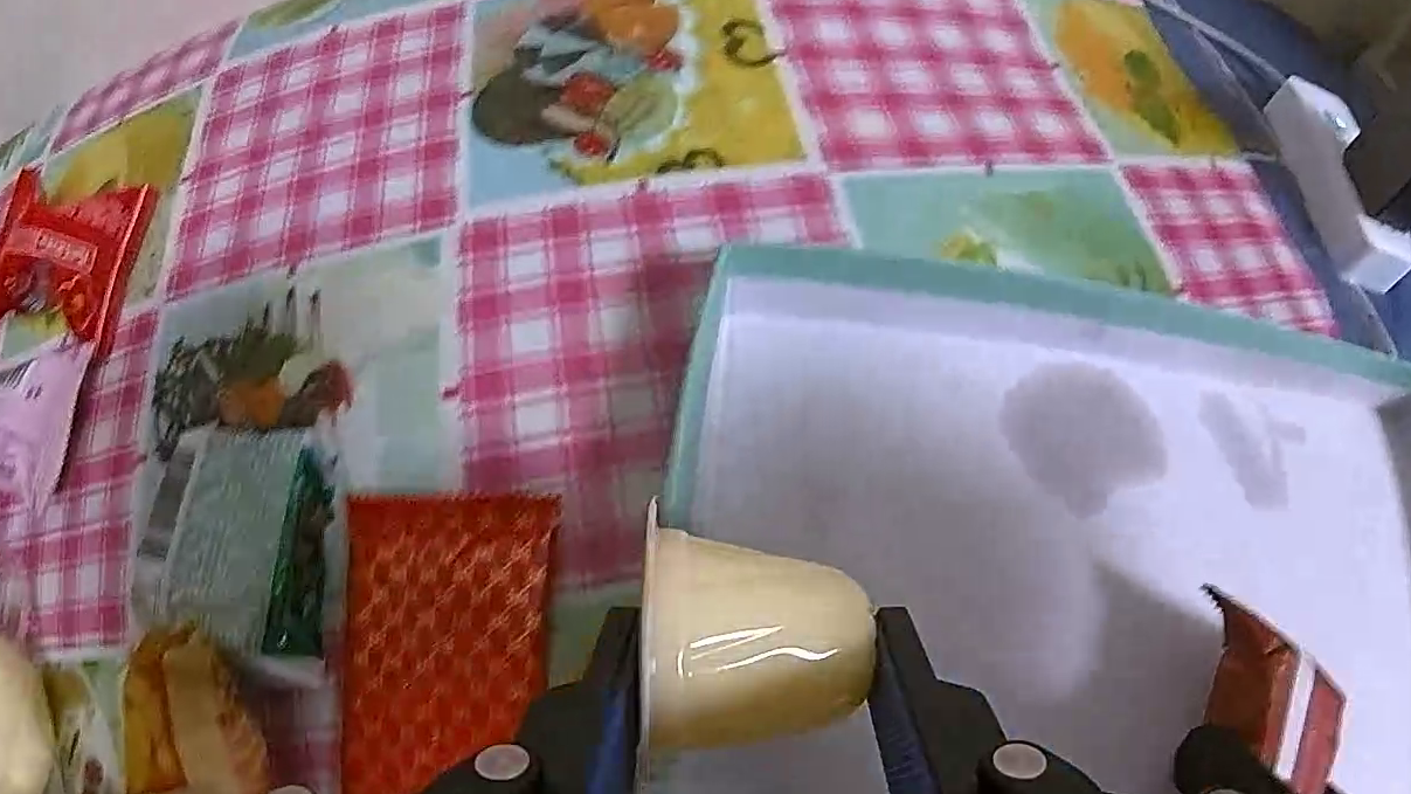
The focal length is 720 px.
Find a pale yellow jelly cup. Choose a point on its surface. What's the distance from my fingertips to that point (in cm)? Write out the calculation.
Where the fingertips would meet: at (750, 631), depth ≈ 13.1 cm
Pale yellow jelly cup: at (756, 646), depth ≈ 10.5 cm
Forward = object depth − fingertip depth = 10.5 − 13.1 = -2.6 cm
Right of the fingertips ≈ 0.1 cm
Down from the fingertips ≈ -0.4 cm
Total distance = √(forward² + right² + down²) = √((-2.6)² + 0.1² + (-0.4)²) = 2.6 cm
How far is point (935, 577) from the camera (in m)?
0.173
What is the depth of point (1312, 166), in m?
0.245
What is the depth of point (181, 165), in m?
0.205
